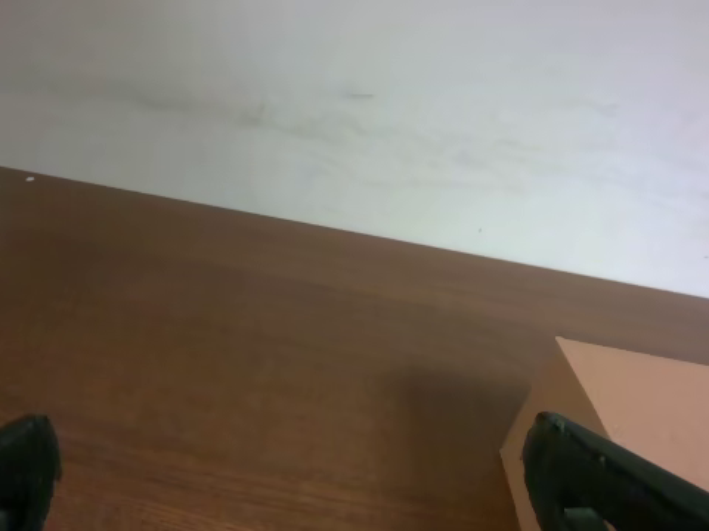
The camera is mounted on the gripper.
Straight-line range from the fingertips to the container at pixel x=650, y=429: 9 in.
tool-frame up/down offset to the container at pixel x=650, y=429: 4 in down.
